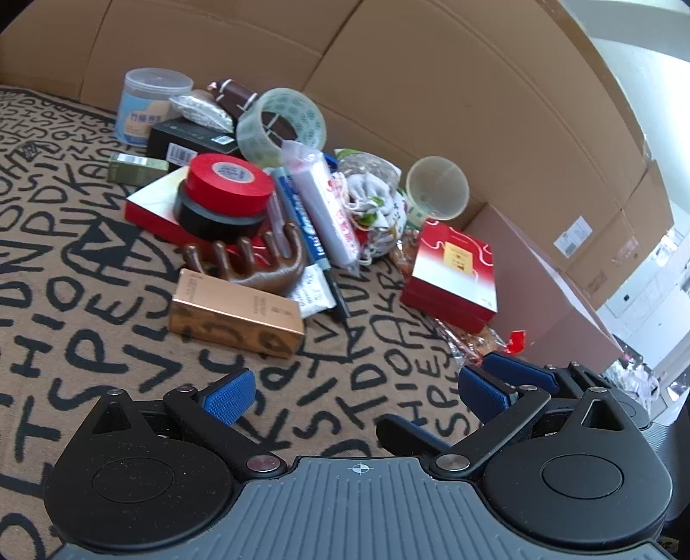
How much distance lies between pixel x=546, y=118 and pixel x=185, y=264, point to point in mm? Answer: 548 mm.
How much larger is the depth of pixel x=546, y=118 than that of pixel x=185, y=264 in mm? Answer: 196 mm.
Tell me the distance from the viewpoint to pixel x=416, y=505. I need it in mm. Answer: 49 mm.
